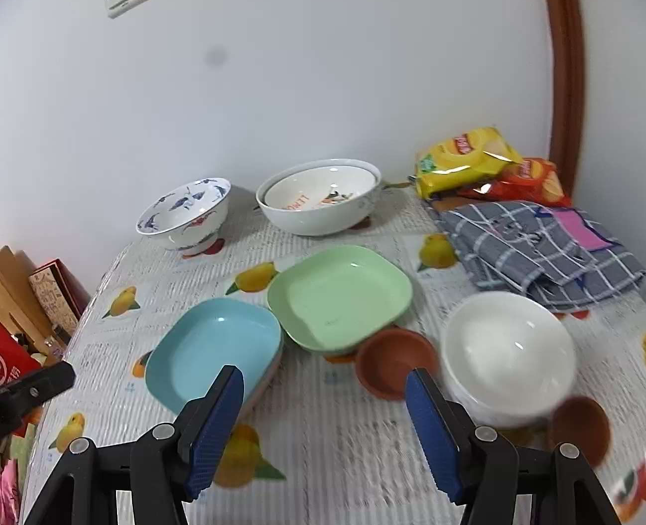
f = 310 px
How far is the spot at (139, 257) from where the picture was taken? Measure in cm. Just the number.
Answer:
52.8
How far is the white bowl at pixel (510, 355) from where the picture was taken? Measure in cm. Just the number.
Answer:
23.6
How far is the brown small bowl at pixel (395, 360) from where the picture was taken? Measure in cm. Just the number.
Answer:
26.9
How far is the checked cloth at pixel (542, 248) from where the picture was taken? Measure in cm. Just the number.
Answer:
32.6
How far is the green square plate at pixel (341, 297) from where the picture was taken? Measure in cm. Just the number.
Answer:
35.8
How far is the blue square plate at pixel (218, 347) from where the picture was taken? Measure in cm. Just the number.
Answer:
31.4
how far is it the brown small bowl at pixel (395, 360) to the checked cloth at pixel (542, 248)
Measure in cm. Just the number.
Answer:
25.3
